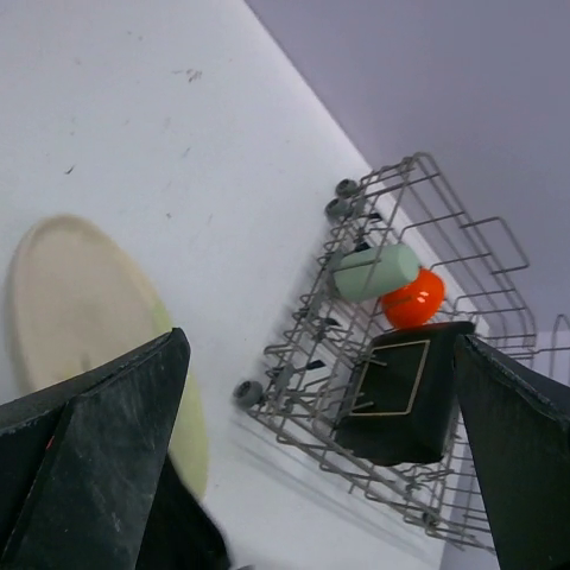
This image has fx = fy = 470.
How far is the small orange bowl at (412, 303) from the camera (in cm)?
71.9
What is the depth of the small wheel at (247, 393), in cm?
56.4
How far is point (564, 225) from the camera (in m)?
0.81
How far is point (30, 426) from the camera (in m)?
0.08
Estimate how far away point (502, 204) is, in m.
0.82
